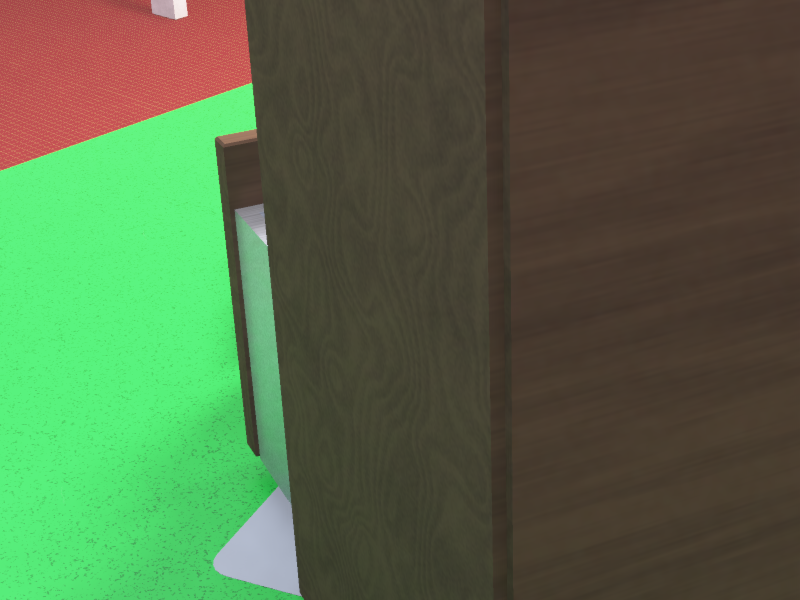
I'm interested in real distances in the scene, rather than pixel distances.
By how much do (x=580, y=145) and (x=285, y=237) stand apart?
17.6cm

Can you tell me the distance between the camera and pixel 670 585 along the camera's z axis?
0.409 metres

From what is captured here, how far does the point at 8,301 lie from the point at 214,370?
6.14 inches

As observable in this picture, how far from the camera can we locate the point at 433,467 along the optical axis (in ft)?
1.336

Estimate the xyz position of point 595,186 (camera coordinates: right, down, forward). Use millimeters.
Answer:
(46, -27, 341)

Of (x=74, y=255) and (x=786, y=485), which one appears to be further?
(x=74, y=255)

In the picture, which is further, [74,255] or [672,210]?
[74,255]

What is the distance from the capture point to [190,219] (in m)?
0.922

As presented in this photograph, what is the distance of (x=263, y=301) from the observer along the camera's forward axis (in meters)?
0.591

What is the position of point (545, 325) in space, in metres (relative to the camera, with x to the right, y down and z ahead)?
(0.035, 0.006, 0.352)

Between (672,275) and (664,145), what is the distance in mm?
36

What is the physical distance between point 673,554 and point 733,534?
2.0 cm

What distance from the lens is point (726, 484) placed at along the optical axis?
40.2 cm

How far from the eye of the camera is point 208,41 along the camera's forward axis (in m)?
3.482

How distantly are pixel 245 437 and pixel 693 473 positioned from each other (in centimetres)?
33.4

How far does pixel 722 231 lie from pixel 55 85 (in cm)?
303.0

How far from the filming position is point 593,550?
15.38 inches

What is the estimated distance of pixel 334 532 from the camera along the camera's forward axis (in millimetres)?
517

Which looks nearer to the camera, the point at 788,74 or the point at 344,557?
the point at 788,74

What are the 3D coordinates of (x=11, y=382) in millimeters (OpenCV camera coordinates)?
(-201, 43, 746)

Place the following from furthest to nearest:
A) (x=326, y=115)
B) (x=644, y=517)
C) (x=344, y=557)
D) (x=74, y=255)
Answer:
(x=74, y=255), (x=344, y=557), (x=326, y=115), (x=644, y=517)

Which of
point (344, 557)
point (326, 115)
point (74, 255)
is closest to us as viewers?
point (326, 115)

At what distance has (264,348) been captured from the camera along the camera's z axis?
60.6 cm
